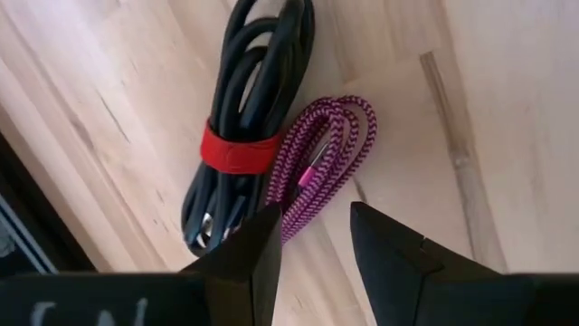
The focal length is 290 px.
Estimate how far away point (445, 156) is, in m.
0.113
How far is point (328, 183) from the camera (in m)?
0.118
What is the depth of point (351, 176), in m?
0.120
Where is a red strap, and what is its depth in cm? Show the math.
Position in the image: (237, 148)
Opposite edges: (201, 145), (275, 157)
Size in pixels = √((275 − 201)² + (157 − 145)²) = 75 px
Real size ≈ 2.9 cm
Distance from the camera = focal length × real size / size in pixels = 290 × 2.9 / 75 = 11.2 cm
